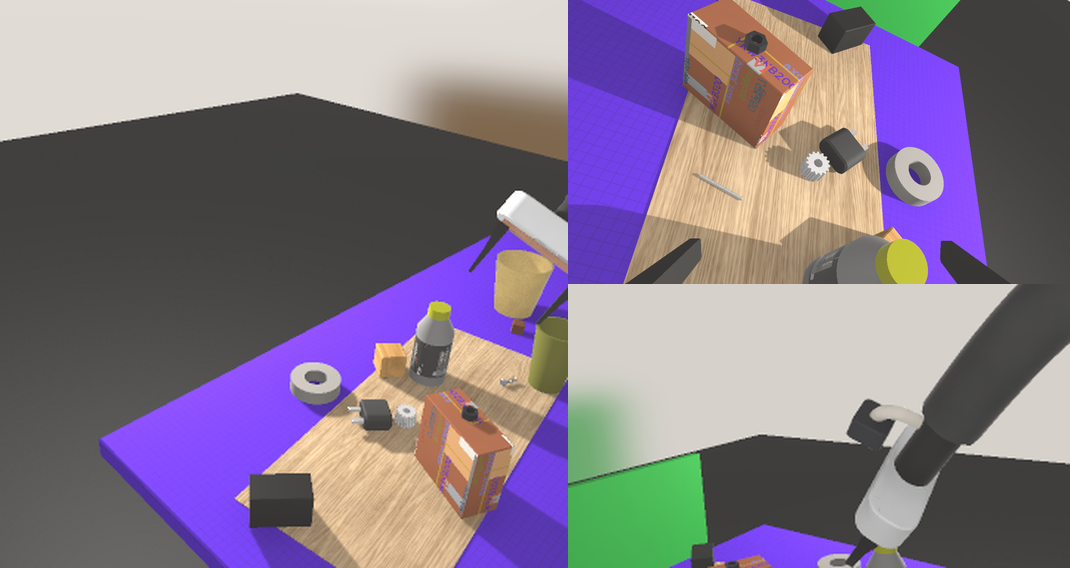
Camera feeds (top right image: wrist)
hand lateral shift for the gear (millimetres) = left by 9
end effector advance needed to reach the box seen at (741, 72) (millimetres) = 135
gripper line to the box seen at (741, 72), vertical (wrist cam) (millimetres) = up by 91
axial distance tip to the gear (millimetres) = 183
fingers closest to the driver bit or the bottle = bottle
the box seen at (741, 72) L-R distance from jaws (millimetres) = left by 66
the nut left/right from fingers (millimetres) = left by 54
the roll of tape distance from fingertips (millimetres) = 245
